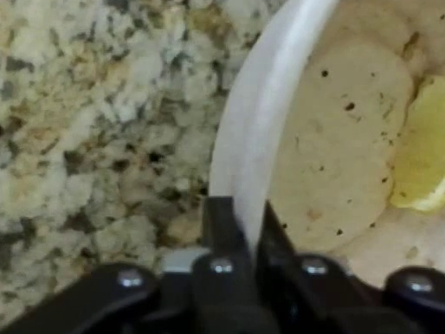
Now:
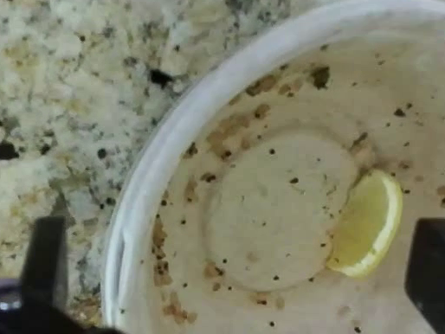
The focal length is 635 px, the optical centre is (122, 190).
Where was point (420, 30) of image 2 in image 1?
out of view
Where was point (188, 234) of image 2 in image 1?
out of view
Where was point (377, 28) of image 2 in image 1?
out of view
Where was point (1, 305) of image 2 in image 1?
on the gripper
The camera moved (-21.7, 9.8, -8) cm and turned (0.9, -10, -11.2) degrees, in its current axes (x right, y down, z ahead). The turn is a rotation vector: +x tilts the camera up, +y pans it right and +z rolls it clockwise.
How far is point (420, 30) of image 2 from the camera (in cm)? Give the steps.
Match in image 1: out of view, so can't triangulate
Depth: about 23.2 cm
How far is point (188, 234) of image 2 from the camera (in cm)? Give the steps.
Match in image 1: out of view, so can't triangulate
Depth: about 30.2 cm
